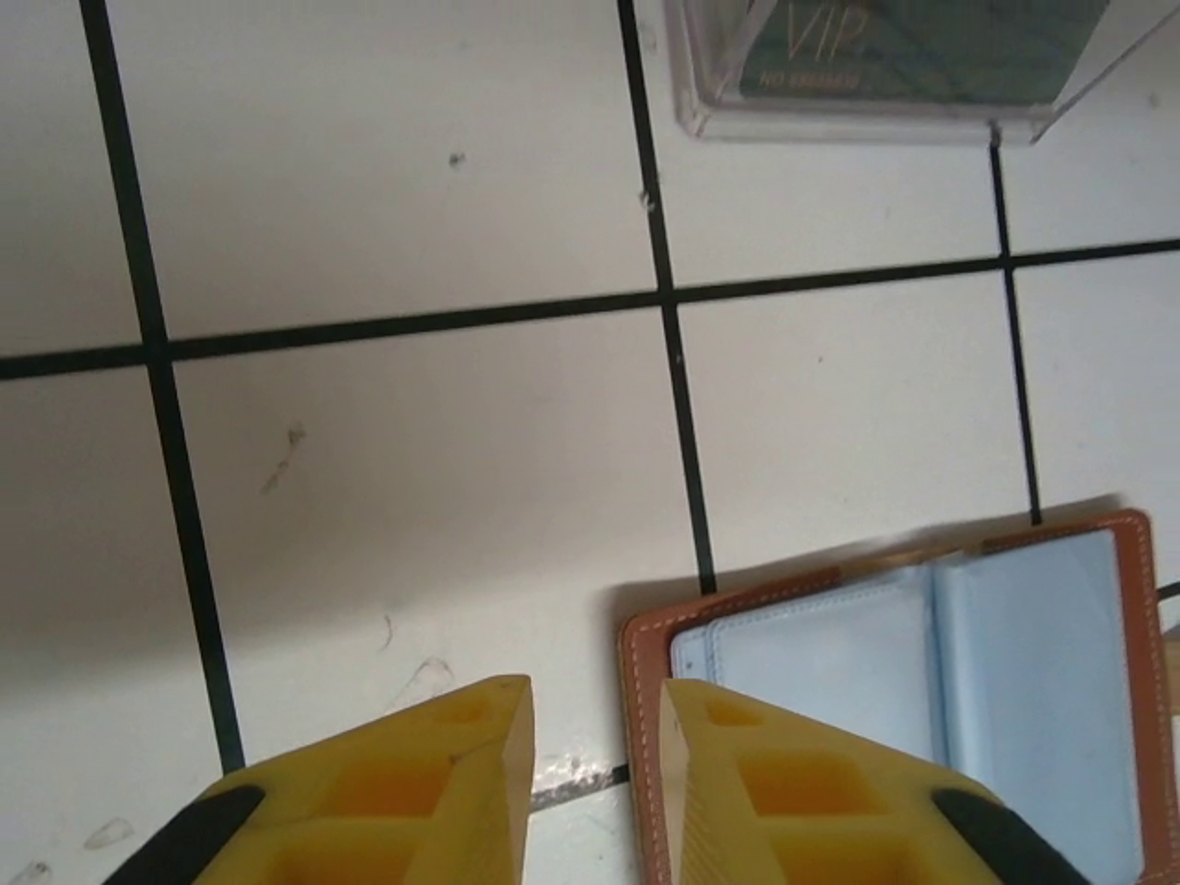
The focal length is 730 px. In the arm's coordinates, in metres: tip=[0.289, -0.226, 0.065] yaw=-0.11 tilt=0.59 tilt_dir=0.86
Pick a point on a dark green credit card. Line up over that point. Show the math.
Dark green credit card: pixel (906, 52)
Spot straight below the gripper: (495, 621)
Gap right in the picture ≈ 0.082 m
Gap up in the picture ≈ 0.118 m
Picture right, in the arm's axes = (cos(yaw), sin(yaw)) = (cos(-0.11), sin(-0.11)) = (0.994, -0.110)
Picture up, in the arm's axes = (-sin(yaw), cos(yaw)) = (0.110, 0.994)
Move = gap right × picture right + gap up × picture up = 0.082 × (0.994, -0.110) + 0.118 × (0.110, 0.994) = (0.094, 0.108) m
Goal = tip + move = (0.289, -0.226) + (0.094, 0.108) = (0.383, -0.118) m
Distance to move = √(0.094² + 0.108²) = 0.143 m
Lined up to begin with (within 0.02 m)? 0.143 ≥ 0.02, so no
